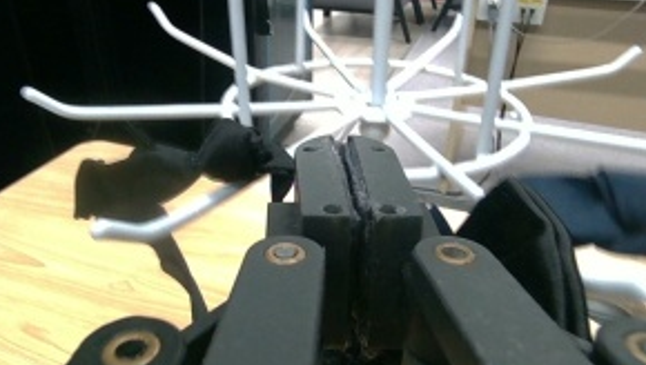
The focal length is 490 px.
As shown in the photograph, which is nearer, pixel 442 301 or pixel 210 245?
pixel 442 301

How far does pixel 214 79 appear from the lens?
134.3 centimetres

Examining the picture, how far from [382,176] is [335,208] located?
1.4 centimetres

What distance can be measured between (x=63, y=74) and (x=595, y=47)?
4.702ft

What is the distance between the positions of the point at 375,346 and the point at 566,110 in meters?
1.49

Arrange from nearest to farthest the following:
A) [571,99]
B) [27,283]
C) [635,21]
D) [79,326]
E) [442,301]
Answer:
[442,301] → [79,326] → [27,283] → [635,21] → [571,99]

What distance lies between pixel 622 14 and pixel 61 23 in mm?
1457

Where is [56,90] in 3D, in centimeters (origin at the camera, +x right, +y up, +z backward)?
(-72.4, 25.1, -126.8)

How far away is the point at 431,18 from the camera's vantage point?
11.962ft

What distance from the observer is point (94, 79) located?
132.3 centimetres

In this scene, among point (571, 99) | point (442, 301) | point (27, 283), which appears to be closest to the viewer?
point (442, 301)

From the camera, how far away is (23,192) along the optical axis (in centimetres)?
46.9

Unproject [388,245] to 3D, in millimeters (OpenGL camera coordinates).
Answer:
(11, -10, -82)

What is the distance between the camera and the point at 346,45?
305.8cm

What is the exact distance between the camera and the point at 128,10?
125.0 cm

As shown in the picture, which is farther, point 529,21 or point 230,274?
point 529,21

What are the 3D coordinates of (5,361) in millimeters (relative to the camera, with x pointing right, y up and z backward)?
(-205, -116, -308)

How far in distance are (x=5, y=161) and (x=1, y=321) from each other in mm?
1027

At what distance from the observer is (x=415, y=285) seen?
0.07 meters

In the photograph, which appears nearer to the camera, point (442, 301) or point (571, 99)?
point (442, 301)

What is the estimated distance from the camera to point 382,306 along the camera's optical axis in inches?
3.31

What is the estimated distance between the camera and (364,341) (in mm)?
87

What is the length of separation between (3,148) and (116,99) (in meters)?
0.33
